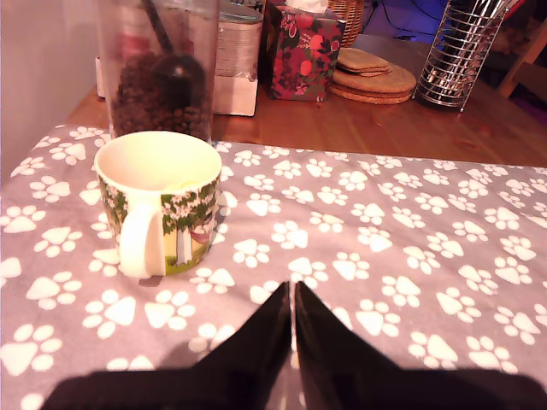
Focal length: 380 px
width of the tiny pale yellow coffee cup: 0.075 m
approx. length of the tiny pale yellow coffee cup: 0.107 m
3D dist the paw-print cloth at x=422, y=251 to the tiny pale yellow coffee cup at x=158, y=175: 0.236 m
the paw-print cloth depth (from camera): 0.343 m
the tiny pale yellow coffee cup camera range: 0.309 m
